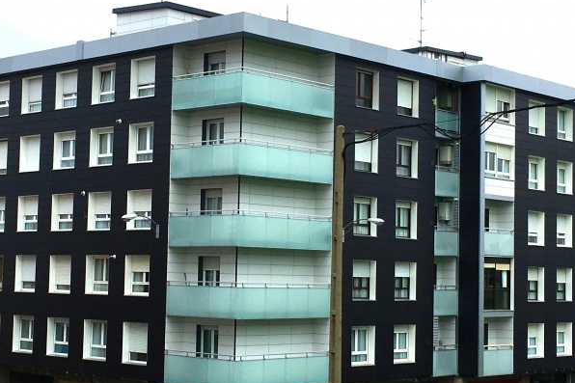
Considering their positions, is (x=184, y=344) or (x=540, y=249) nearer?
(x=184, y=344)

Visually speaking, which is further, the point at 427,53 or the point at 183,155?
the point at 427,53

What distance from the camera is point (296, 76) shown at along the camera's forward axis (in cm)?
3906

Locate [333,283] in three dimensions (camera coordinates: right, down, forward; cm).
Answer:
(89, 177, 2031)

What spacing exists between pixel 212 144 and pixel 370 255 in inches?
313

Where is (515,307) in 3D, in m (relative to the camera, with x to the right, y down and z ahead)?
(9.92, 5.04, 45.75)

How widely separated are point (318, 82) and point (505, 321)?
47.3 ft

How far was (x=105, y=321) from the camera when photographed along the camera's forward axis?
4000 centimetres

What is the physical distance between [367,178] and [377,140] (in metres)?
1.57

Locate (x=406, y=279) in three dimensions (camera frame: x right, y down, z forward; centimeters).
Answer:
(481, 355, 4246)

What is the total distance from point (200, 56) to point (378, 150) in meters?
7.91

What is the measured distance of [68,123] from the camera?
41878mm

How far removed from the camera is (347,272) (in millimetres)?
39629

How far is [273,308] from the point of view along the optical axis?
36534 millimetres

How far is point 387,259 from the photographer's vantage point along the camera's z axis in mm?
41396

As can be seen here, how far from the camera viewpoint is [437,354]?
43.5 m

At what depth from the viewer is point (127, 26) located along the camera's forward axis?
42.0m

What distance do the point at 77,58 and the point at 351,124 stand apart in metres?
11.2

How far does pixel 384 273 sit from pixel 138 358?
10.1 metres

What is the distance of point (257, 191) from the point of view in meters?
37.5

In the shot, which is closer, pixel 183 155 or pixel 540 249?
pixel 183 155
